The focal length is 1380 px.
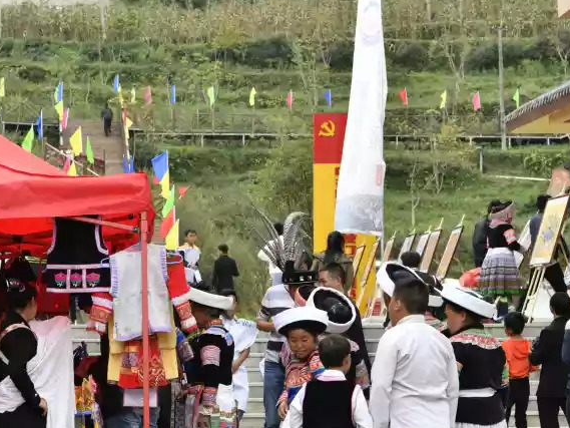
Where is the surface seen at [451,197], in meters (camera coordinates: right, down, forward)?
(5.40, -0.52, 45.02)

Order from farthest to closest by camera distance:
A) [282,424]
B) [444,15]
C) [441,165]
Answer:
[444,15] → [441,165] → [282,424]

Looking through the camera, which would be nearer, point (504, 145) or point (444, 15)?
point (504, 145)

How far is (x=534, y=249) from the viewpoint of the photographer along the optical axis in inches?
784

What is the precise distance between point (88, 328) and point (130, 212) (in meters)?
1.42

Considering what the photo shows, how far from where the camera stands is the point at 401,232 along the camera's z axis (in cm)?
4123

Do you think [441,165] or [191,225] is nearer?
[191,225]

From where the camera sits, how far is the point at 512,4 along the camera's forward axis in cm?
6082

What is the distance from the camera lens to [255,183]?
148ft

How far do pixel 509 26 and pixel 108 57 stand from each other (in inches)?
683

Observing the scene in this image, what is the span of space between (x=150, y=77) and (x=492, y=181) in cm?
1696

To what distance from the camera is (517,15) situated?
6007 centimetres

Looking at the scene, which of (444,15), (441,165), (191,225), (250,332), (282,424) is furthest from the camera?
(444,15)

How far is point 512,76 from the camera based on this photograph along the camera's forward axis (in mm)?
56336

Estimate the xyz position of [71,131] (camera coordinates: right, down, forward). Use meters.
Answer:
(-7.33, -2.82, 47.14)

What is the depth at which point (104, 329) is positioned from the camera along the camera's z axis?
9.36 m

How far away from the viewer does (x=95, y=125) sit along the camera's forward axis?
49.9 m

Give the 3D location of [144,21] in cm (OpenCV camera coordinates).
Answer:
(-643, -881, 6300)

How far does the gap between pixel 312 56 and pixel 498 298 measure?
132 ft

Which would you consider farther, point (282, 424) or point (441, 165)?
point (441, 165)

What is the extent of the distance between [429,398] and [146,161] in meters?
39.6

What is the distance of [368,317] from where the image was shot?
22.0 meters

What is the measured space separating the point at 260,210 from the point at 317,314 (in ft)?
90.5
